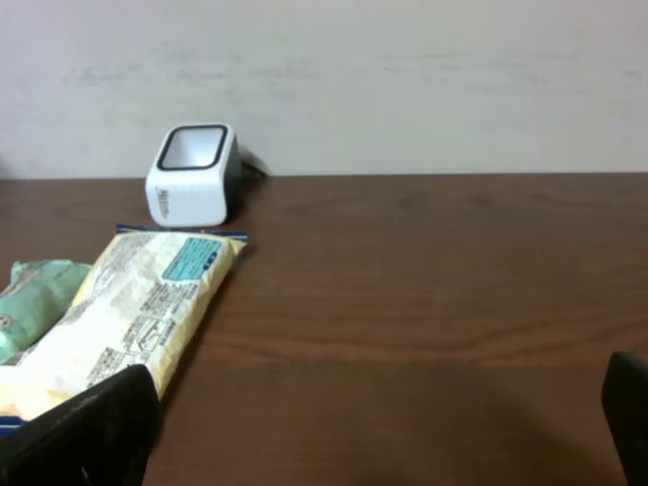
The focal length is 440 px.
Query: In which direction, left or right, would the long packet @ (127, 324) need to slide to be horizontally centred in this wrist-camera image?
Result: Right
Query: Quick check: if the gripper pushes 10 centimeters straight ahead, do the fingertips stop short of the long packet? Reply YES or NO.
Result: YES
